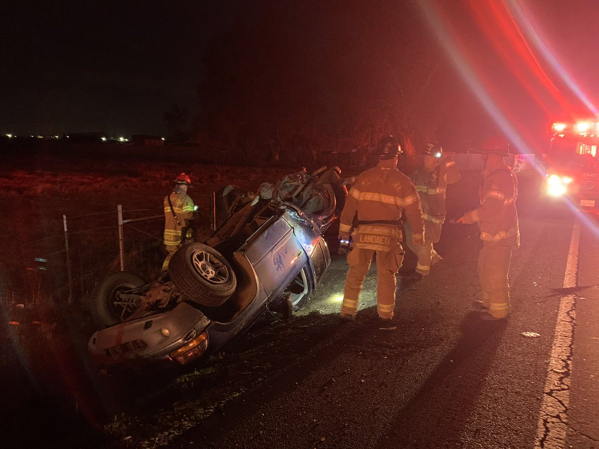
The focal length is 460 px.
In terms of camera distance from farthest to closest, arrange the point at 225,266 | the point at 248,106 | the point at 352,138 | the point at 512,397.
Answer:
the point at 248,106 > the point at 352,138 > the point at 225,266 > the point at 512,397

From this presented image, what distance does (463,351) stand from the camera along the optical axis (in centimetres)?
409

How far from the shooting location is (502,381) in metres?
3.57

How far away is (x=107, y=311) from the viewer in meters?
4.39

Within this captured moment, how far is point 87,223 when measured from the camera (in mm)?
11875

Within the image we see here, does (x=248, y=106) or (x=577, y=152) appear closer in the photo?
(x=577, y=152)

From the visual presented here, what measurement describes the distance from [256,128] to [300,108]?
7073mm

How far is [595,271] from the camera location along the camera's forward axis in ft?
22.4

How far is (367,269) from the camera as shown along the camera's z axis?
16.1ft

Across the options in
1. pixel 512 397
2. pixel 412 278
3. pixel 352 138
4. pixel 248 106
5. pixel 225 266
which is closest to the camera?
pixel 512 397

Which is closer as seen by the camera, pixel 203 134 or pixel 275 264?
pixel 275 264

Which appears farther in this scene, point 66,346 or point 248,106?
point 248,106

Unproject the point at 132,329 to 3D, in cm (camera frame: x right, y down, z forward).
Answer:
(-133, 83, 363)

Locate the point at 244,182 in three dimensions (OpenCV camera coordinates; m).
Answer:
(-3.17, -2.45, 26.42)

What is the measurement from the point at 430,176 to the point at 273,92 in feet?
138

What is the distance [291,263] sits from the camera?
467cm

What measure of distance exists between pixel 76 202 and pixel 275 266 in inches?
562

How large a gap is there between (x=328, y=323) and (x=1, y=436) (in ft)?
9.54

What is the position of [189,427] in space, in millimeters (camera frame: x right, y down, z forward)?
(-733, 1358, 3049)

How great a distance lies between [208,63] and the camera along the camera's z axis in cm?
4747

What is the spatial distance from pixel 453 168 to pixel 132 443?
565 centimetres

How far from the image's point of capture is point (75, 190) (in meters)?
20.0

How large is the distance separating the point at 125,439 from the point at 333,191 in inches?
138
